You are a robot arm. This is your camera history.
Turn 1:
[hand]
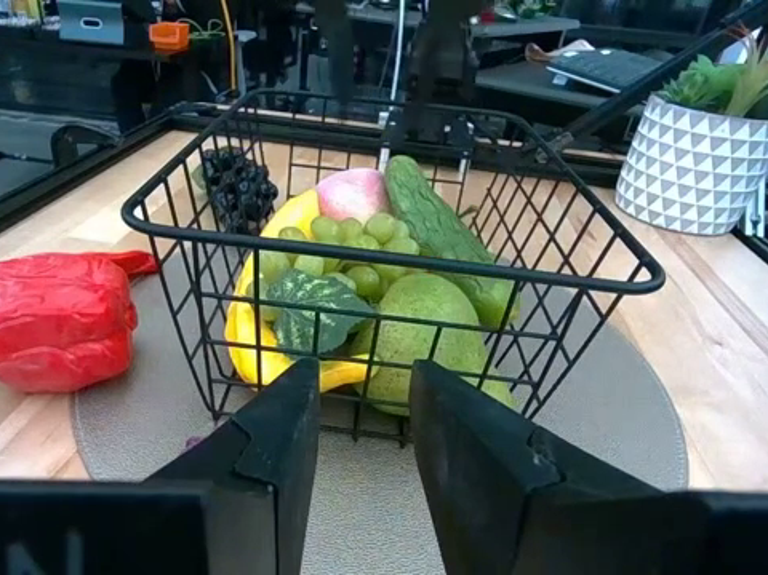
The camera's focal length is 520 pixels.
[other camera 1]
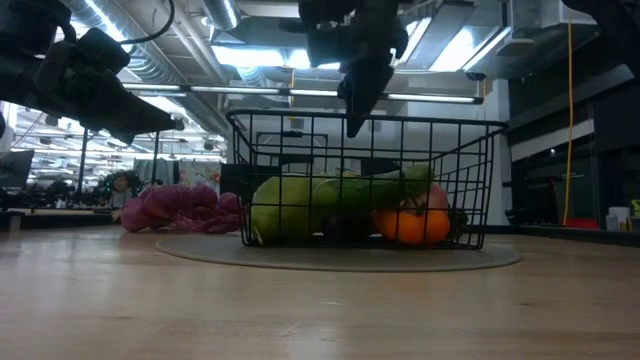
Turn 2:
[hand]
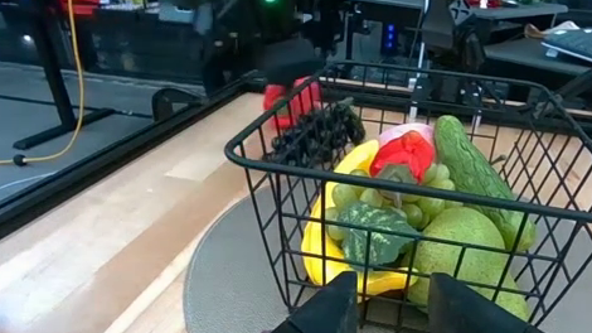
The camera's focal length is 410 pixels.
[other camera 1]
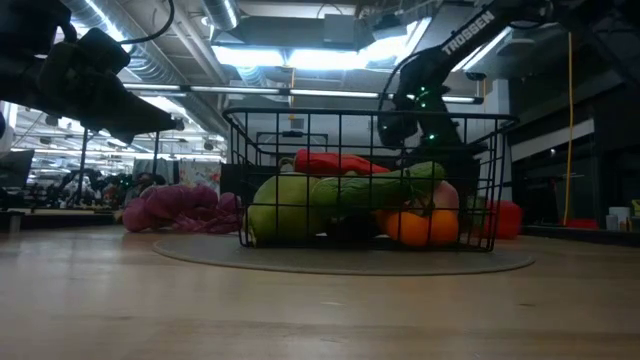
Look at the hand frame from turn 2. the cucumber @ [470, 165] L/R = right
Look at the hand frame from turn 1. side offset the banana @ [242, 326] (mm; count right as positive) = -54
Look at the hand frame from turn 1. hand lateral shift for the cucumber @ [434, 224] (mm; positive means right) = +64
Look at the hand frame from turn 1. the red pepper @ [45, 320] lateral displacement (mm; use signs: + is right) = -157
